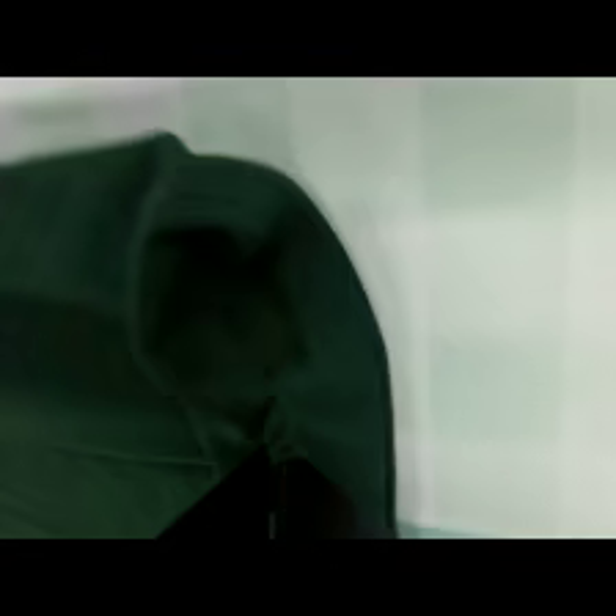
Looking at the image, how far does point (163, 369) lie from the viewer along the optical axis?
25.3 centimetres

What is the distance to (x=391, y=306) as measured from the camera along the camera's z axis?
8.20 inches

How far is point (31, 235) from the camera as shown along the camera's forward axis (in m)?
0.254

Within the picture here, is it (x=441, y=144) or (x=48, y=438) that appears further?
(x=48, y=438)

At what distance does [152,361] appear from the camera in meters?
0.253

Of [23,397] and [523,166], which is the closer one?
[523,166]

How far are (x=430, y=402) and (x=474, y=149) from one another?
8.4cm

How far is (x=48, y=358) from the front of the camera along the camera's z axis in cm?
27.3

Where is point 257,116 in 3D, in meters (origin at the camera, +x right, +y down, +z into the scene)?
(-0.003, -0.074, 0.205)

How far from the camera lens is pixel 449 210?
0.616 feet

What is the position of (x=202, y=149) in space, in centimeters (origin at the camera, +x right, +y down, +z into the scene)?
(-2.3, -6.7, 21.9)

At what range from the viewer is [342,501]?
15.0 centimetres

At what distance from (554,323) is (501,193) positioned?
0.041m

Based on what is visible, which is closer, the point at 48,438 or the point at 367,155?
the point at 367,155

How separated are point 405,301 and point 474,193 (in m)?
0.040

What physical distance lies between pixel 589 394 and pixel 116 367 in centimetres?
17.4

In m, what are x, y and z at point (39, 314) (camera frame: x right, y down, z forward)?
(-0.096, -0.012, 0.266)

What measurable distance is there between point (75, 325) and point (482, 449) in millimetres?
165

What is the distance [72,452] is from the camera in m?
0.289

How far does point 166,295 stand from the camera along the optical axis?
238 mm

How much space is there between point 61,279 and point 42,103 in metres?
0.067
